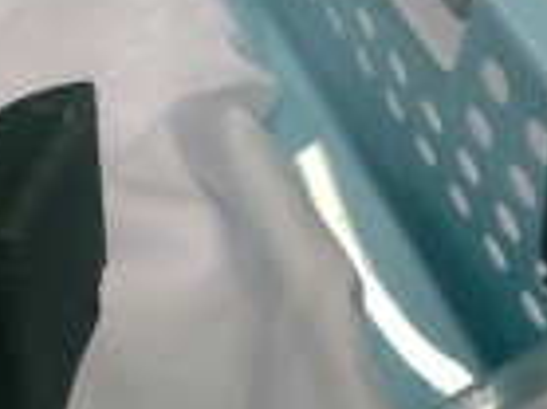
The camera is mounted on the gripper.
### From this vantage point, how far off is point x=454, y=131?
186mm

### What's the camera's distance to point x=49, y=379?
84mm

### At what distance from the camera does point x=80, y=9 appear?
241mm

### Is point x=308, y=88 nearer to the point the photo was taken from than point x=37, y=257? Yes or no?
No

